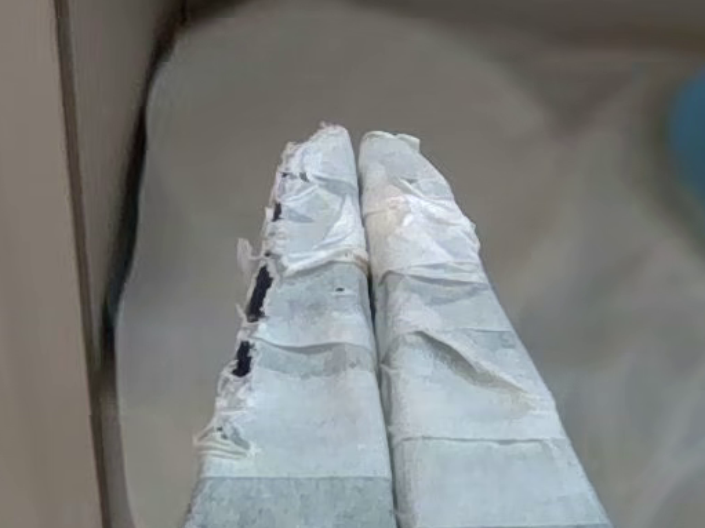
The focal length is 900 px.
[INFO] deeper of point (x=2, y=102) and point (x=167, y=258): Point (x=167, y=258).
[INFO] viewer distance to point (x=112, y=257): 42.8 centimeters.
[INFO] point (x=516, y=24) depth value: 67.8 centimeters.
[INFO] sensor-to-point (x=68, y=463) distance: 45.1 centimeters.
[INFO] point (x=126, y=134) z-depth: 42.8 centimeters.
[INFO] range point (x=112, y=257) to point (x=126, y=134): 6.0 centimeters.
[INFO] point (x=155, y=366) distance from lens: 42.9 centimeters.
